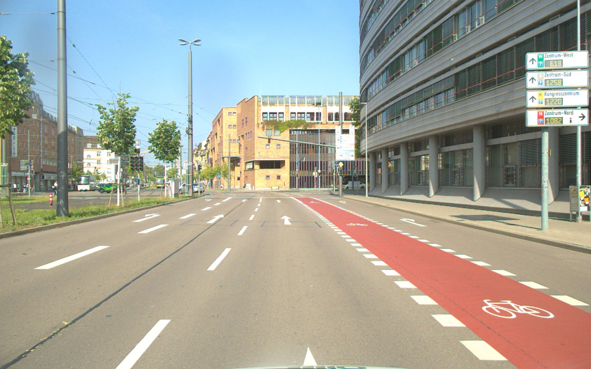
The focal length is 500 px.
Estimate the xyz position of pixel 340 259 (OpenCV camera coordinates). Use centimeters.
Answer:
(80, 150, 995)

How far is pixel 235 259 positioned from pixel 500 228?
401 inches

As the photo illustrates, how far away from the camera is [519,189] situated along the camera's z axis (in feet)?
79.0

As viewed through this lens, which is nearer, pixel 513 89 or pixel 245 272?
pixel 245 272

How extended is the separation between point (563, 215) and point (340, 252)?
13108 millimetres

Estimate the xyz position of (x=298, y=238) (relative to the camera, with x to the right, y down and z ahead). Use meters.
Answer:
(-0.05, 1.49, 13.57)

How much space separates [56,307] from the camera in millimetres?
6018

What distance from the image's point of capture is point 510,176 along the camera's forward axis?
992 inches

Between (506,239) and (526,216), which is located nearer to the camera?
(506,239)

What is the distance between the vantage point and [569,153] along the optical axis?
68.0ft

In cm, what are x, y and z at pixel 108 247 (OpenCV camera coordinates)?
(-432, 143, 1120)

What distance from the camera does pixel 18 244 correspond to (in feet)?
37.5

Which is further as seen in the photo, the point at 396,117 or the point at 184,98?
the point at 184,98

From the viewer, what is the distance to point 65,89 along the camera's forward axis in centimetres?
1804

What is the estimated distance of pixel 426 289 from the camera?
7.04 m

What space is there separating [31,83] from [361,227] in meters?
11.4

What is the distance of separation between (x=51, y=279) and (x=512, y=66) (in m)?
21.9

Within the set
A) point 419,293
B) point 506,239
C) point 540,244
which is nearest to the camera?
point 419,293

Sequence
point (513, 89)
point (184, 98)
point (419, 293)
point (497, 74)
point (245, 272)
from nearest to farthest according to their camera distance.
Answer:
point (419, 293) < point (245, 272) < point (513, 89) < point (497, 74) < point (184, 98)

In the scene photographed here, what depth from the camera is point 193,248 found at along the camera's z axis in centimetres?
1141

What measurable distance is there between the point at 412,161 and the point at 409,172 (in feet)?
3.01

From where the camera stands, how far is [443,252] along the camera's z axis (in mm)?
11244

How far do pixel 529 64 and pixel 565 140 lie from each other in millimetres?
7137
